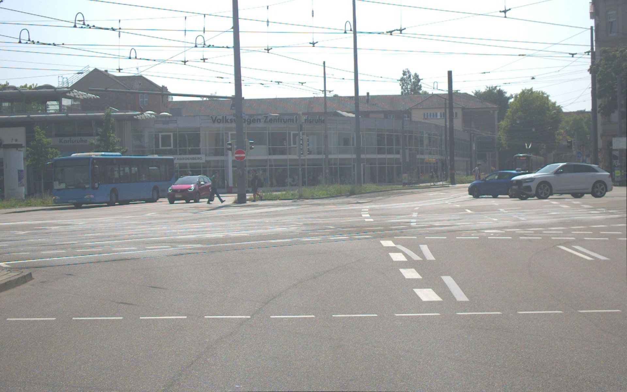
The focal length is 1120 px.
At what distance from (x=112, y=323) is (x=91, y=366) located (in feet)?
8.93

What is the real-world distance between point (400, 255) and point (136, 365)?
1175cm

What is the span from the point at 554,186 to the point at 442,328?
4077cm

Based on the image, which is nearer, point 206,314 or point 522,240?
point 206,314

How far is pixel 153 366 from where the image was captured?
905cm

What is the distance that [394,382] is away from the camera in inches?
332

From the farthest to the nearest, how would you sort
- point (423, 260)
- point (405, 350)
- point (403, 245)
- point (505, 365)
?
point (403, 245), point (423, 260), point (405, 350), point (505, 365)

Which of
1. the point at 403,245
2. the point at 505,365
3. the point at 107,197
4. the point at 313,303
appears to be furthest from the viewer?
the point at 107,197

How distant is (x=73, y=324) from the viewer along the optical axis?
11715 mm

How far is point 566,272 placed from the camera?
693 inches

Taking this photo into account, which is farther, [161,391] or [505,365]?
[505,365]

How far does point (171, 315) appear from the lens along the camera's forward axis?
12540mm

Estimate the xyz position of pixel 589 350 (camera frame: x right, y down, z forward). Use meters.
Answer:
(2.47, 1.40, 9.94)

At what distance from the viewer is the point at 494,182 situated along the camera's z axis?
2332 inches

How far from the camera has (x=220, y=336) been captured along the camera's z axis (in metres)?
10.8

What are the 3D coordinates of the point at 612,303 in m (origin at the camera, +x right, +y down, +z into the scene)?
(3.63, 1.34, 13.53)

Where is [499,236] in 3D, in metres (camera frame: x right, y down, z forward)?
(4.18, 0.98, 24.89)

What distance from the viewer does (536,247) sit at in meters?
22.1

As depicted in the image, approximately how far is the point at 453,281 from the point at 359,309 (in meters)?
3.57

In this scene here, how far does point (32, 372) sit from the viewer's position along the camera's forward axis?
28.9 feet

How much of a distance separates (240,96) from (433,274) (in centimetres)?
4035

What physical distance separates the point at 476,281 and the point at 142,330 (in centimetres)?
646

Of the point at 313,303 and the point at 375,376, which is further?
the point at 313,303
